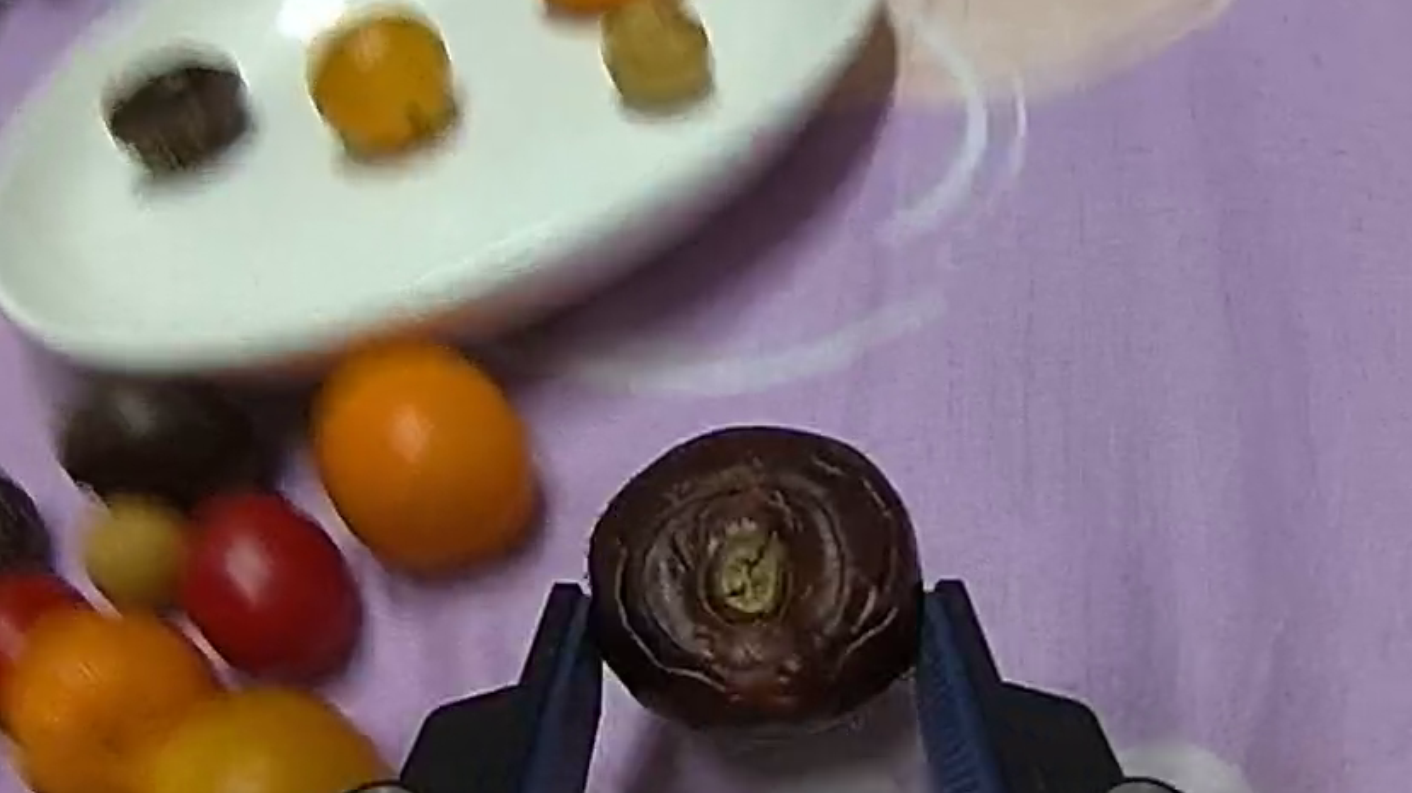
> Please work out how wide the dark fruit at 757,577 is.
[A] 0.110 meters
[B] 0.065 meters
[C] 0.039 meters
C
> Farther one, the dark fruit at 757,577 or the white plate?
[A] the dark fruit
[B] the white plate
B
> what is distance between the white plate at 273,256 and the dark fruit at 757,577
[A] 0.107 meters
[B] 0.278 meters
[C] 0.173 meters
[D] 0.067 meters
C
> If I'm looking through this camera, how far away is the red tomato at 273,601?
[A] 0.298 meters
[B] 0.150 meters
B
